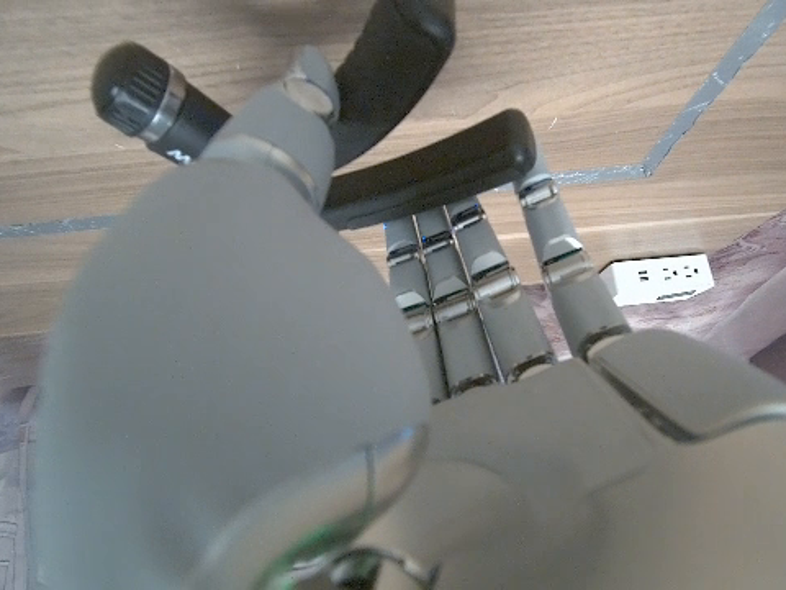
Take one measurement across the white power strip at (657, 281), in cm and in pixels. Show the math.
Actual span: about 6.0 cm
Opposite edges: (655, 257), (659, 301)
Span in pixels = sqrt((659 - 655)^2 + (301 - 257)^2) = 44 px
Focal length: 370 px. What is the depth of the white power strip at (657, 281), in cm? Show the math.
Distance = focal length * actual span / span in pixels = 370 * 6.0 / 44 = 50.5 cm
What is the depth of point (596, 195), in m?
0.341
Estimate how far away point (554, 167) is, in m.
0.296
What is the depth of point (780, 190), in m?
0.367
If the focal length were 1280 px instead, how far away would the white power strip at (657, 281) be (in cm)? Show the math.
Distance = focal length * actual span / span in pixels = 1280 * 6.0 / 44 = 174.5 cm
